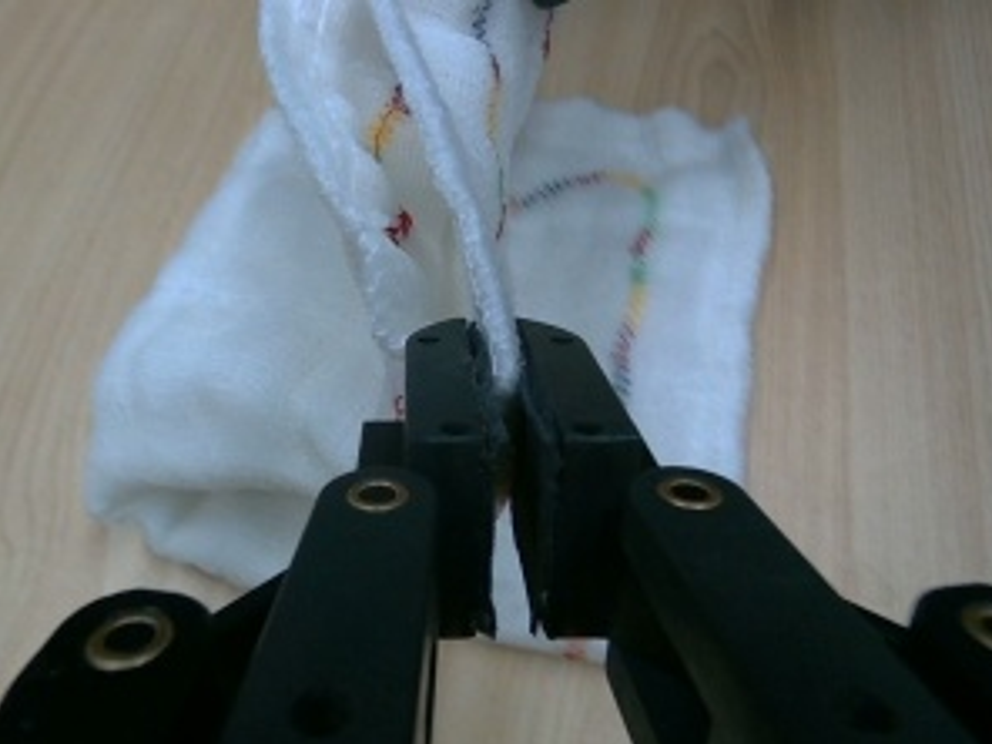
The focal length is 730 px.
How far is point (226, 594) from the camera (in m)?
0.164
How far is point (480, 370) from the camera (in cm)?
9.8
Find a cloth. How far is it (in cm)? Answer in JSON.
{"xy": [430, 199], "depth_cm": 10.3}
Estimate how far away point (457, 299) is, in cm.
10.5
